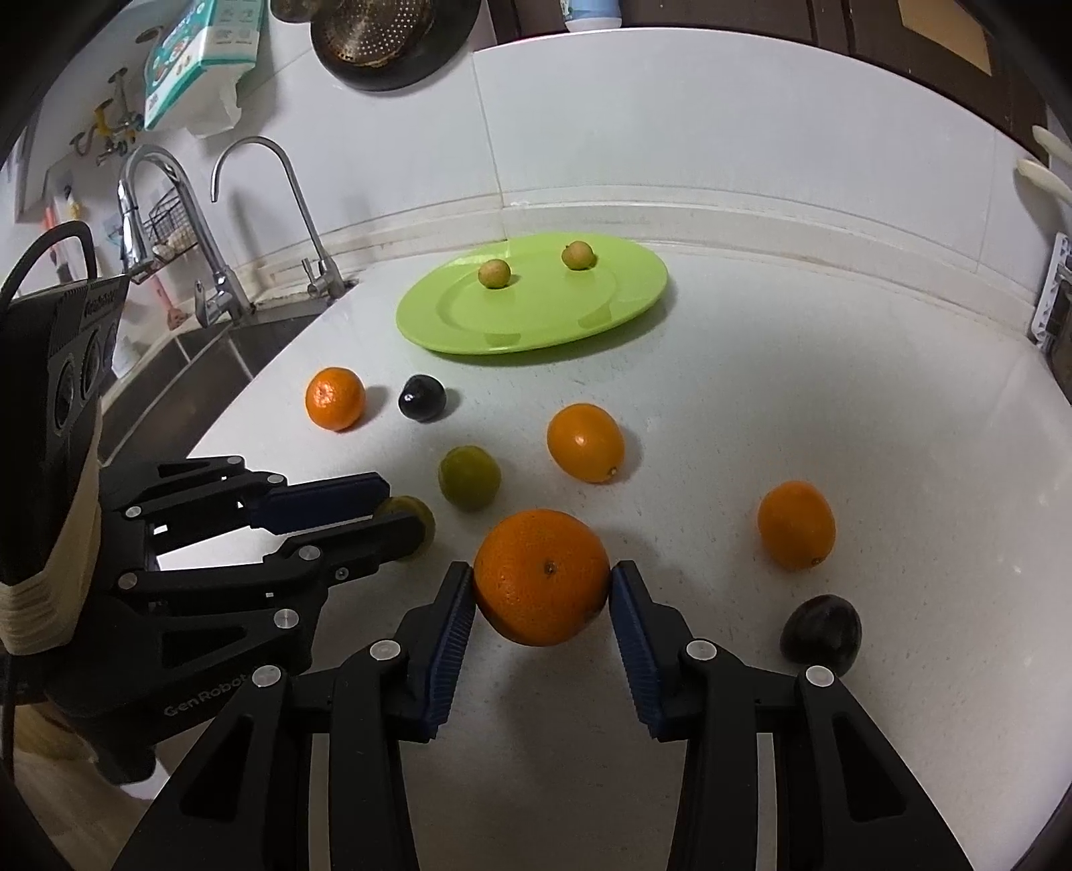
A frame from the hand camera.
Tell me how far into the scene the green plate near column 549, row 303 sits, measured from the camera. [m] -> 0.302 metres
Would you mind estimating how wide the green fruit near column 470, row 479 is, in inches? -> 1.1 inches
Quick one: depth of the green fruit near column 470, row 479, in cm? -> 17.5 centimetres
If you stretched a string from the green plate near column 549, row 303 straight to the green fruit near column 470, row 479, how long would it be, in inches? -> 7.3 inches
